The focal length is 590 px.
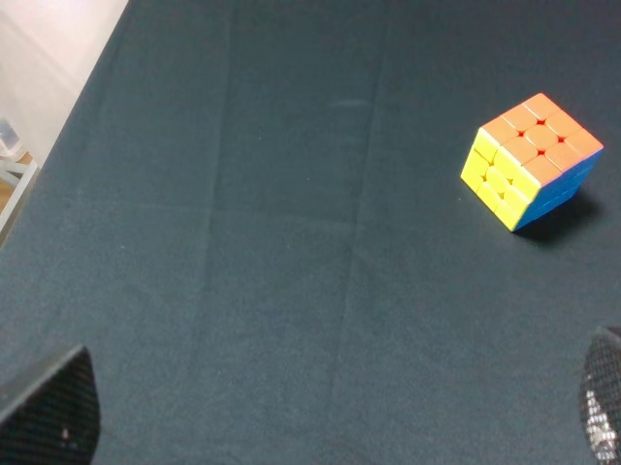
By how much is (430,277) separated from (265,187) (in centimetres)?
13.2

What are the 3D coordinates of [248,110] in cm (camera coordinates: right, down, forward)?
(-4.7, -9.3, 46.1)

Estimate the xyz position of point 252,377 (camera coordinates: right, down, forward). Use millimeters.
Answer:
(-34, 88, 353)

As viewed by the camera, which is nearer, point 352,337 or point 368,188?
point 352,337

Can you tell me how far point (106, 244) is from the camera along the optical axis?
40.0 centimetres

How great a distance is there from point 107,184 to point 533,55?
0.355 metres

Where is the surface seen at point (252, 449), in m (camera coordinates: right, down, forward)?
(-0.032, 0.123, 0.332)

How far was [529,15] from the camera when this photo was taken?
518 mm

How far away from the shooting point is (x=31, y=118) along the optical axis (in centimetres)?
84.9

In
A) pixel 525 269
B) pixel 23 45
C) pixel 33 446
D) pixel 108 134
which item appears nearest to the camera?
pixel 33 446

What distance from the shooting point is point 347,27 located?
510mm

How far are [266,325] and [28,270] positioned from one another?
0.162m

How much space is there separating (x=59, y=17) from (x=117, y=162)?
32.0 centimetres

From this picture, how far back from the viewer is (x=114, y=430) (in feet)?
1.106

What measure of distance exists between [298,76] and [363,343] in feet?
0.760

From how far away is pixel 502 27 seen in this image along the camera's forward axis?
0.510 metres

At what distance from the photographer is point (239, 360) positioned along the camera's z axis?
1.174ft

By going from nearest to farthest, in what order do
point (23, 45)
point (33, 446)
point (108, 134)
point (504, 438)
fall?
point (33, 446), point (504, 438), point (108, 134), point (23, 45)

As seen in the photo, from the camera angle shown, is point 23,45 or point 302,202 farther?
point 23,45

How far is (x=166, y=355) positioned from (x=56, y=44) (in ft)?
1.621

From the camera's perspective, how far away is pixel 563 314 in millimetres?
374

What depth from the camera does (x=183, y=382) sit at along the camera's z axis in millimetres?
351

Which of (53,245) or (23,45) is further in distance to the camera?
(23,45)
